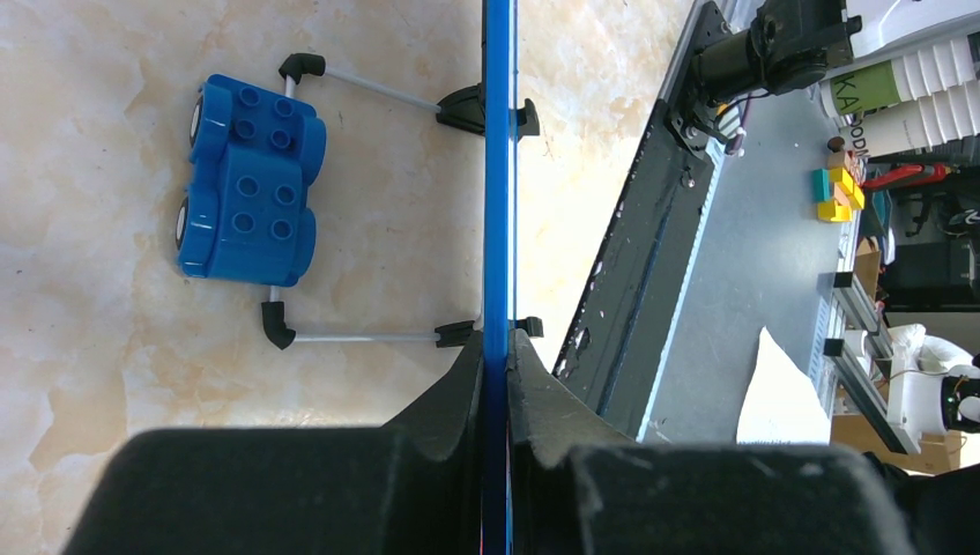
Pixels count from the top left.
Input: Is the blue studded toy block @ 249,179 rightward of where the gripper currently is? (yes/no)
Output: no
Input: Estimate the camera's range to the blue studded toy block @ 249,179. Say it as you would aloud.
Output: twenty-two centimetres
